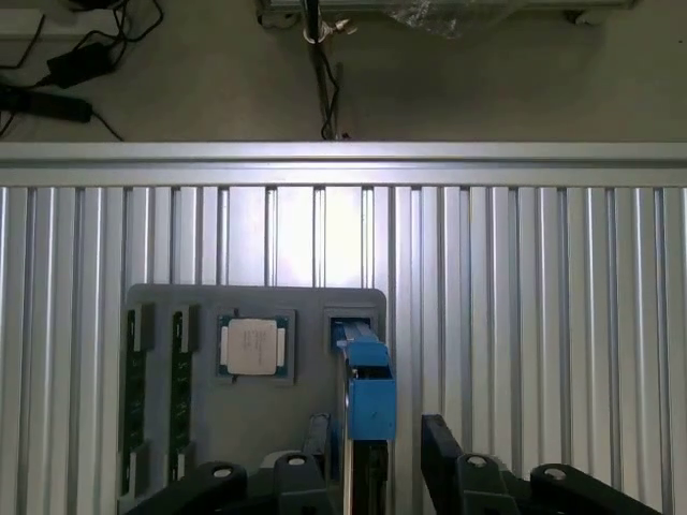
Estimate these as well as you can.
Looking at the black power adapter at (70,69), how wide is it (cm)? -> 8.8 cm, roughly.
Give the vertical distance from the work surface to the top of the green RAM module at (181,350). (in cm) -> Its top is 3.4 cm up.
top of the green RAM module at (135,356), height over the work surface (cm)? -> Its top is 3.0 cm up.
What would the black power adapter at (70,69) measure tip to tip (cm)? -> About 19.9 cm, I think.
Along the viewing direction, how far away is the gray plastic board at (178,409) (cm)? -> Depth: 31.1 cm.
